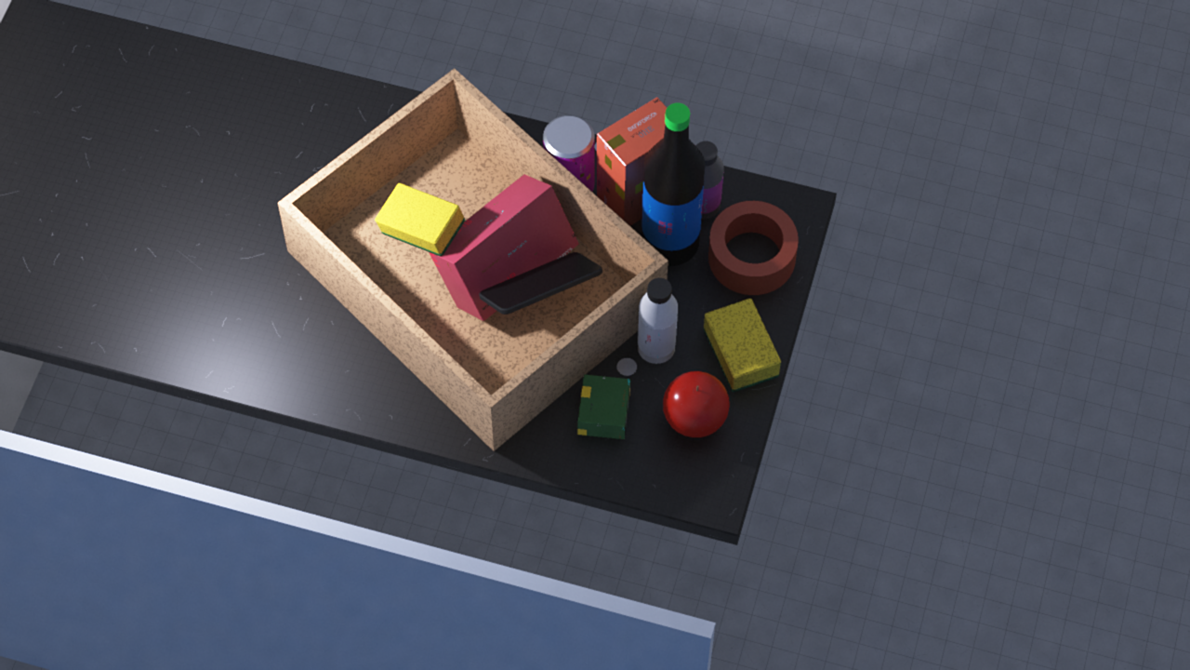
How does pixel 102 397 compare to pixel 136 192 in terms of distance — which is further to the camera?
pixel 102 397

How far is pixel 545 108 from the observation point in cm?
421.8

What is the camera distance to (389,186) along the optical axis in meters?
3.349

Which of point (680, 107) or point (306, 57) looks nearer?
point (680, 107)

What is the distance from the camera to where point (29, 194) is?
10.974 feet

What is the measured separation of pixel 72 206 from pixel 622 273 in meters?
0.734

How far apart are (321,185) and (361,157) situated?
0.067m

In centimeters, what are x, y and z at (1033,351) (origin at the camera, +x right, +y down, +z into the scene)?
(69.4, 2.6, 400.0)

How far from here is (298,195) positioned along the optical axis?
3204mm

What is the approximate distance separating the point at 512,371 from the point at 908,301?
1030mm

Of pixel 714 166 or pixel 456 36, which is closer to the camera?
pixel 714 166

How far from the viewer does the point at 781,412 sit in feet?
12.946

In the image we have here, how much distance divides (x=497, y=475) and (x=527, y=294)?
22.9cm

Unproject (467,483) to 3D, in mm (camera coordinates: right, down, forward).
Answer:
(-197, 228, 3886)

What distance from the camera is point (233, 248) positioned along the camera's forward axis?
330.6 cm

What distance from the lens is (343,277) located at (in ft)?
10.457

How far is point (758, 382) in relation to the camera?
3209mm
